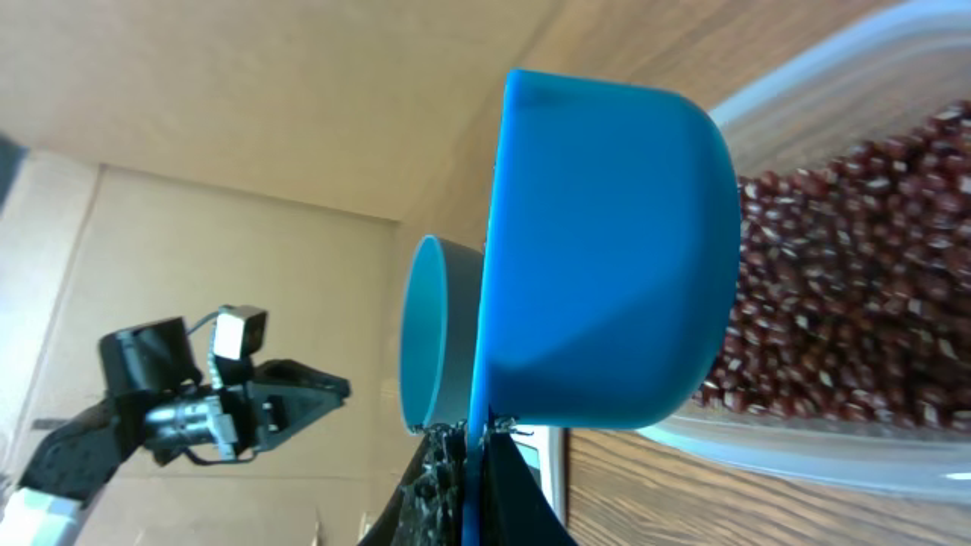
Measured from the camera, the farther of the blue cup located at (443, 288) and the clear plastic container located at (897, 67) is the blue cup.
